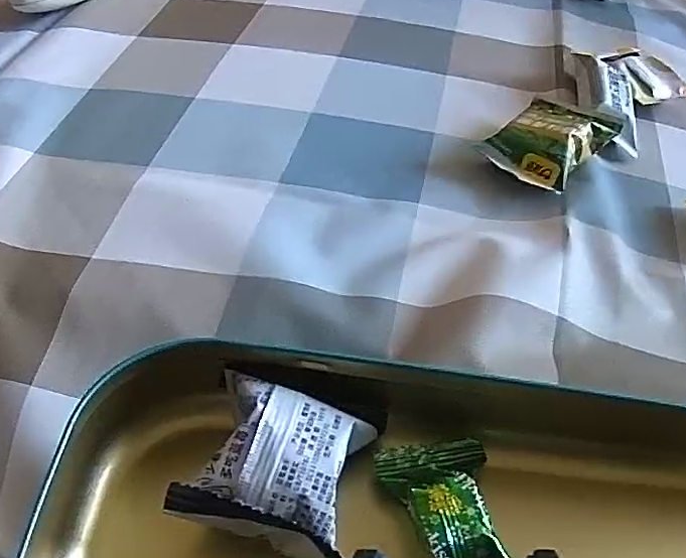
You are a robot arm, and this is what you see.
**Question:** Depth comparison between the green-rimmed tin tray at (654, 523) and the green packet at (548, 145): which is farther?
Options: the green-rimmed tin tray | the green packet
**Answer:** the green packet

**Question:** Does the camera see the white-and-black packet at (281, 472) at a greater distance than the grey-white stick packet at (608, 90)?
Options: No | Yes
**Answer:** No

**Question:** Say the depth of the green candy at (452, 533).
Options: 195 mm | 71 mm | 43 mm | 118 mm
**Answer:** 195 mm

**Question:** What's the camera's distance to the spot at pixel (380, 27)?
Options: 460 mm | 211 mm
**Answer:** 460 mm

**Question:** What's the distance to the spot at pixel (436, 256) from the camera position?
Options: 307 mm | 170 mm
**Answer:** 307 mm

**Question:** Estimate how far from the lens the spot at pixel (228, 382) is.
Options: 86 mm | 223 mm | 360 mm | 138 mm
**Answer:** 223 mm

